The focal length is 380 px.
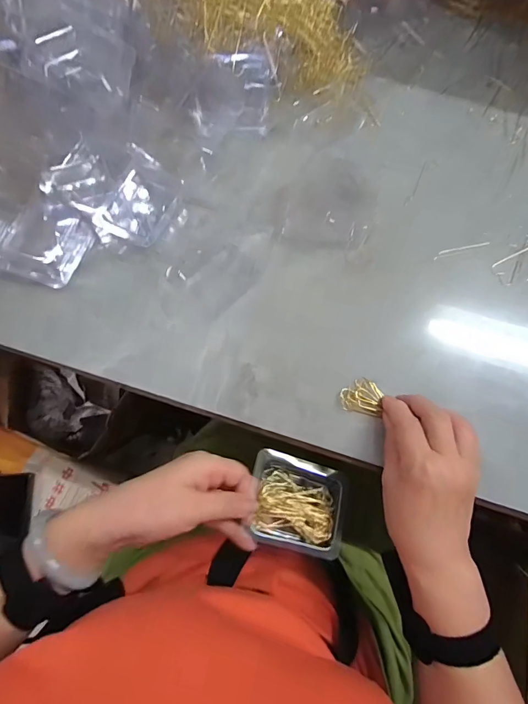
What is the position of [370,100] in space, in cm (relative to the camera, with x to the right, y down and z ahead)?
(12.7, -29.9, 45.5)

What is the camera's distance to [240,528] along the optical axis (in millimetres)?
322

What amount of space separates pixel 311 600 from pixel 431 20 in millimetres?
704

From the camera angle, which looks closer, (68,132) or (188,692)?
(188,692)

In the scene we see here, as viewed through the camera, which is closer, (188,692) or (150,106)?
(188,692)

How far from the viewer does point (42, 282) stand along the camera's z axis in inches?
15.51

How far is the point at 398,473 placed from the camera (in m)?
0.309

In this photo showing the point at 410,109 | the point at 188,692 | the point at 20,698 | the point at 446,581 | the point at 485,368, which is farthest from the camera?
the point at 410,109

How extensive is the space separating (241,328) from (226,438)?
22.6 cm

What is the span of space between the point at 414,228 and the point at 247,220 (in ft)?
0.590

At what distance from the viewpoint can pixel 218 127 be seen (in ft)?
1.429

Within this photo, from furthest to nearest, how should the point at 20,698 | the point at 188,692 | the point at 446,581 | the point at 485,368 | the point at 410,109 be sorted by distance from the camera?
the point at 410,109
the point at 485,368
the point at 446,581
the point at 188,692
the point at 20,698

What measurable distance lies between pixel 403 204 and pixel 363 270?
95 millimetres

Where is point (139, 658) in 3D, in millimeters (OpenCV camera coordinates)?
(-82, 201, 250)

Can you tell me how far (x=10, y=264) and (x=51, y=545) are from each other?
28.1 cm

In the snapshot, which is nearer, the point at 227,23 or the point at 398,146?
the point at 227,23

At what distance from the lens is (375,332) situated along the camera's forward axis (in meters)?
0.380

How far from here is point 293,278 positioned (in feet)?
1.293

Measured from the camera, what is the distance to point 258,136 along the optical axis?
0.440 meters

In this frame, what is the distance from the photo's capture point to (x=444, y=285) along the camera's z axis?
15.47 inches

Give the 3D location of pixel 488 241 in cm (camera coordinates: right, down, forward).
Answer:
(23.9, -11.8, 40.7)

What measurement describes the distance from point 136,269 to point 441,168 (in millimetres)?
357

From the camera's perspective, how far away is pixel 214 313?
0.386 meters
